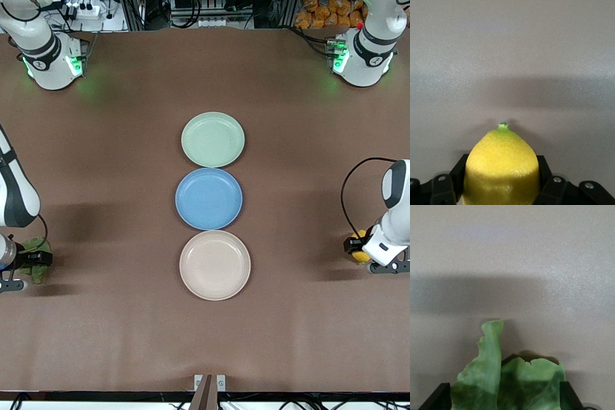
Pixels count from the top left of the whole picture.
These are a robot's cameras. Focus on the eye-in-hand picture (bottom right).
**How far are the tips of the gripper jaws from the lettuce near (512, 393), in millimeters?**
The lettuce near (512, 393) lies roughly 22 millimeters from the fingertips.

